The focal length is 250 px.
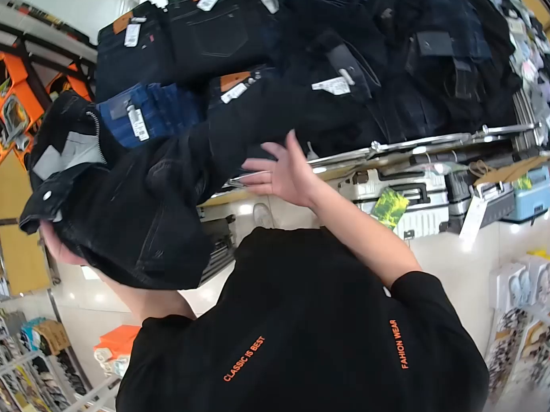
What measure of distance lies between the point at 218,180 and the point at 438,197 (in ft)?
2.679

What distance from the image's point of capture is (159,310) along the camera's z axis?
333mm

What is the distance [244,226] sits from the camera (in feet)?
4.852

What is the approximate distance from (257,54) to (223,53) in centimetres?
9.3

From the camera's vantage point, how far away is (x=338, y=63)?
0.507 metres

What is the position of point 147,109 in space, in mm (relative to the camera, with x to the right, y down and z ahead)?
(-313, -243, 516)

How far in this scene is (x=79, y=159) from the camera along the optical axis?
0.222 m

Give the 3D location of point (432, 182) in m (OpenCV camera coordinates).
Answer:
(0.576, -0.089, 0.758)

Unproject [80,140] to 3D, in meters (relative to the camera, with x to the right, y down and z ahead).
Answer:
(-0.238, -0.084, 0.225)

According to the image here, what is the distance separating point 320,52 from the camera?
51.4 centimetres

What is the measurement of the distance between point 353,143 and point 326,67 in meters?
0.207

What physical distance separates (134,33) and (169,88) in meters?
0.257

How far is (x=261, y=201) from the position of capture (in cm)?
147.4

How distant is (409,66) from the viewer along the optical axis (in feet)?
1.472

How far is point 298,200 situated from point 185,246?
0.245m

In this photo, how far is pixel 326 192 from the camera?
1.360 feet

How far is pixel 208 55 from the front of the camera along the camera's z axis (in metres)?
0.576

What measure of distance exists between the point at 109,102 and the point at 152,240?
0.526 metres

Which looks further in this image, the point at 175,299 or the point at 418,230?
the point at 418,230
